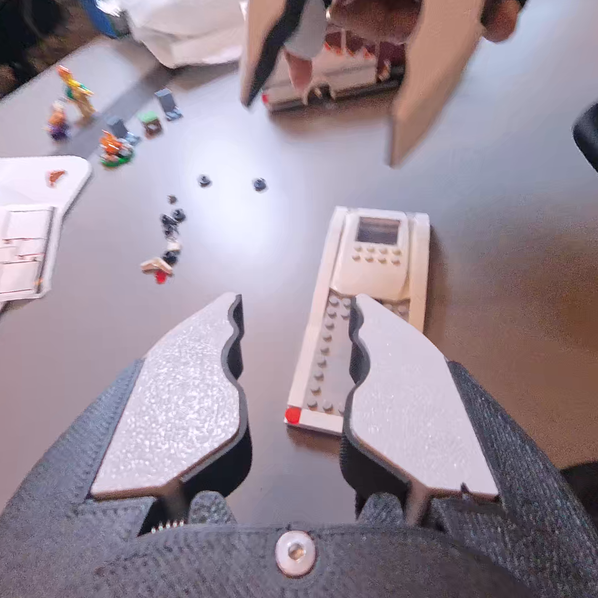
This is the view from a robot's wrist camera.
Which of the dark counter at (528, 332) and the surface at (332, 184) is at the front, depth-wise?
the dark counter at (528, 332)
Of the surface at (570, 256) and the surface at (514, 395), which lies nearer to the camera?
the surface at (514, 395)
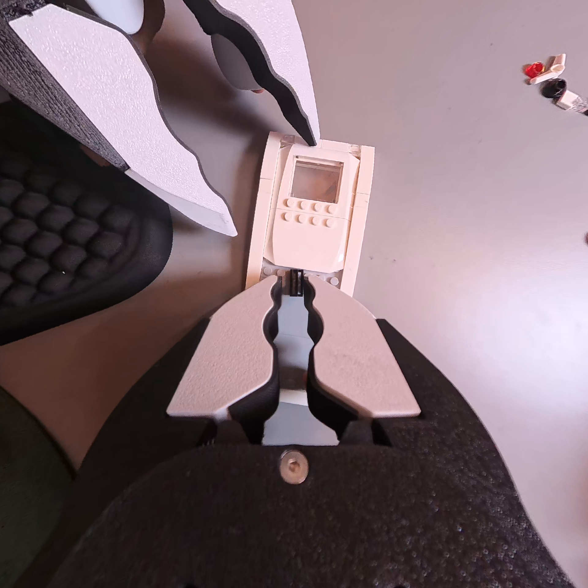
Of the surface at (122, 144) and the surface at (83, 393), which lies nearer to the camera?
the surface at (122, 144)
